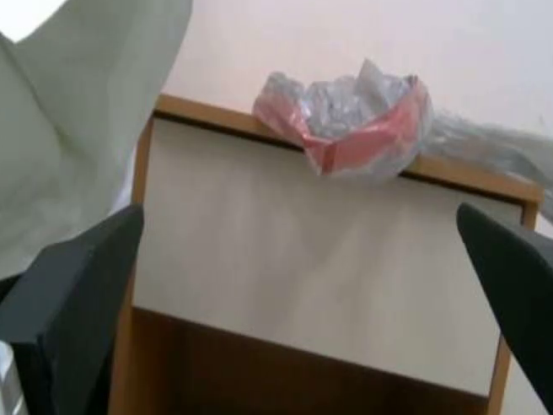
* **camera depth of the bag at x=354, y=126 (millimetres):** 317
* **point x=268, y=136 depth value (millimetres):** 387
* **farther target (point x=415, y=34, point x=416, y=328):** point x=415, y=34
* **farther target (point x=30, y=61, point x=475, y=404):** point x=475, y=404
